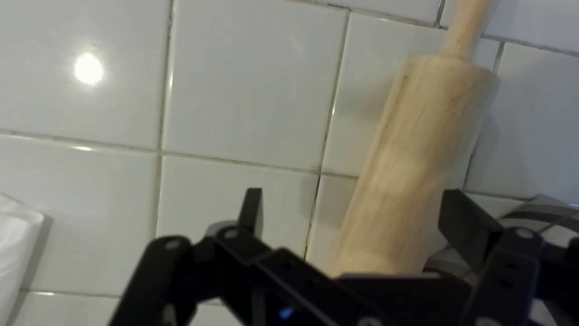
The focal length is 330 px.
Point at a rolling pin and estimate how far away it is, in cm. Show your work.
Position in the image: (389, 239)
Opposite edges: (378, 126), (460, 153)
Span in the image = sqrt((460 - 378)^2 + (153 - 126)^2) = 86 px
Physical span: about 4.8 cm
Depth = focal length * physical span / span in the image = 330 * 4.8 / 86 = 18.4 cm
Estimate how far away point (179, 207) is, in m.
0.23
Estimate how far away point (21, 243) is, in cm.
21.7
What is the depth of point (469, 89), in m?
0.18
